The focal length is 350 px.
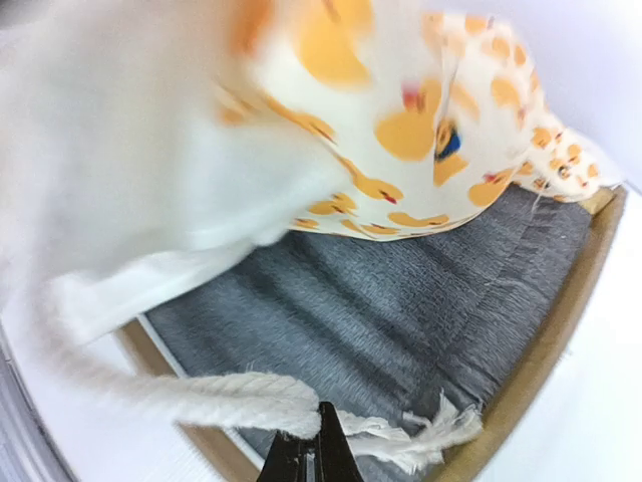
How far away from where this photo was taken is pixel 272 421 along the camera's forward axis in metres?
0.07

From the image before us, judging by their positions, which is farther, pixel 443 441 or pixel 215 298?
pixel 215 298

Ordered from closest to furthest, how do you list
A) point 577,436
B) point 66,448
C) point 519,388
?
point 519,388 < point 577,436 < point 66,448

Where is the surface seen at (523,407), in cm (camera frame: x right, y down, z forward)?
(12.6, 10.0, 16.6)

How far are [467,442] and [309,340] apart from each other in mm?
133

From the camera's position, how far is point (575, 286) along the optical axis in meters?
0.20

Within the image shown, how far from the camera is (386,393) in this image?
0.22 m

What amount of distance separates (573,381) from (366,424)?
22.2 centimetres

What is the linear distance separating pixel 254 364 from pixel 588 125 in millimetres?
489

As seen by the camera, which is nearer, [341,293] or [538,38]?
[341,293]

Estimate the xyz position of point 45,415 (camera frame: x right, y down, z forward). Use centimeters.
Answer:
(-33.7, 21.8, 30.4)

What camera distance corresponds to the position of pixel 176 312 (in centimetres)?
27.1

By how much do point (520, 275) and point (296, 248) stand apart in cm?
18.0

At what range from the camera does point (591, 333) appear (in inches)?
10.44

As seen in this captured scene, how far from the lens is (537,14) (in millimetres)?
285

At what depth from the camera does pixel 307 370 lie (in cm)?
23.6

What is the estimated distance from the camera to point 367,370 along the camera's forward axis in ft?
0.74

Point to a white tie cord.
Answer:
(201, 397)
